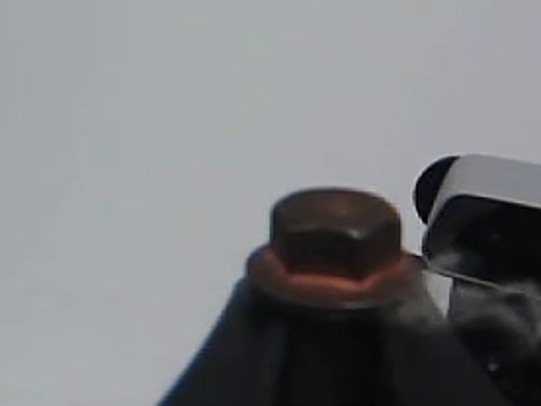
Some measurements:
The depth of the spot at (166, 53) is 62.9cm.
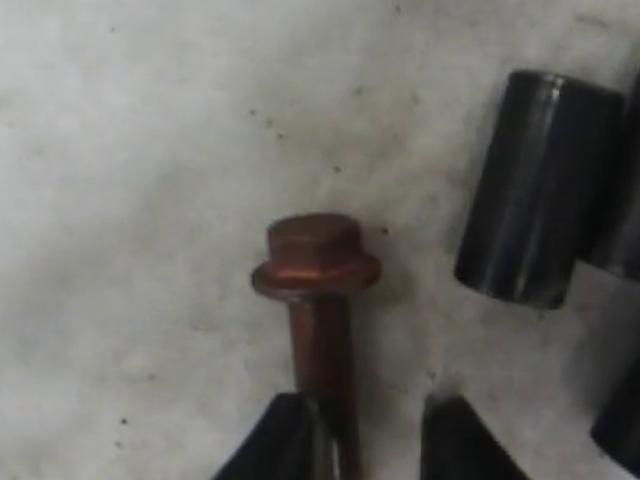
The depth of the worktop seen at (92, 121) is 11.9cm.
